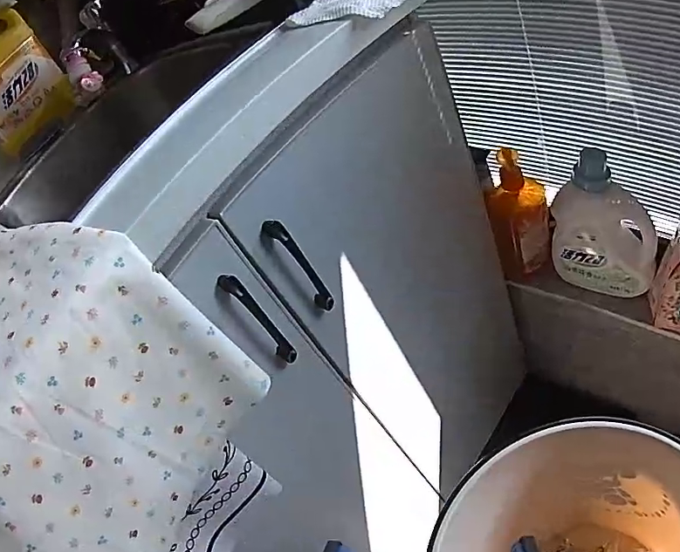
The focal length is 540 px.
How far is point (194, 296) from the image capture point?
16.74 inches

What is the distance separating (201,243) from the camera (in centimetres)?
42.2

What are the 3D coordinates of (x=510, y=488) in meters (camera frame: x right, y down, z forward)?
(0.139, 0.173, 0.401)

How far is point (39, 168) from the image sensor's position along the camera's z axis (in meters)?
0.659

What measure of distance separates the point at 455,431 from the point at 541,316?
0.834ft

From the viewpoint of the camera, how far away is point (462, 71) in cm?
76.9

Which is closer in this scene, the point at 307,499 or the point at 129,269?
the point at 129,269

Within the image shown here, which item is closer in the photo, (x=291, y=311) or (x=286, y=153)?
(x=286, y=153)

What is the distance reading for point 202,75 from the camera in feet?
2.073

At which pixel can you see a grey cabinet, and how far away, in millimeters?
(358, 235), 561 millimeters

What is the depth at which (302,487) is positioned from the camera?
583mm

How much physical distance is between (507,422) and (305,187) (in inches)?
30.55

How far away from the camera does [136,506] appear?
0.361 metres

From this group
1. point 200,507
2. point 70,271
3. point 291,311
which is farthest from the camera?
point 291,311

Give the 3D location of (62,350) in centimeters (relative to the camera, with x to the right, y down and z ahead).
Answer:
(-18.5, 3.7, 32.1)

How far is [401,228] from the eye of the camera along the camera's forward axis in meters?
0.615

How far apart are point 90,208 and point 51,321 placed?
0.122 m

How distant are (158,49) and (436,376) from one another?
62.9cm
